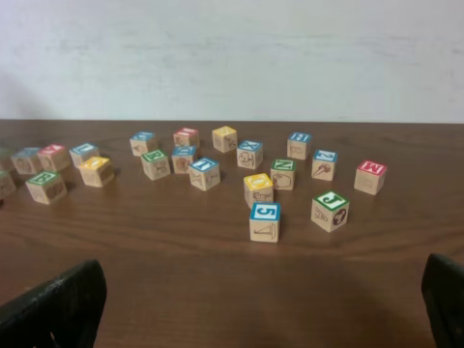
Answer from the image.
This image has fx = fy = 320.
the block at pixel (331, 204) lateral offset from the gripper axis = 7.9 cm to the right.
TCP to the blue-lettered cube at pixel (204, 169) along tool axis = 30.4 cm.
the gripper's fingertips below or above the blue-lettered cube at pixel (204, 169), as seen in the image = Below.
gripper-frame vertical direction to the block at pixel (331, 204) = Down.
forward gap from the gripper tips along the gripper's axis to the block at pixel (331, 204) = 22.8 cm.
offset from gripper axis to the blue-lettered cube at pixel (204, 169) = 7.2 cm to the left, 9.6 cm down.
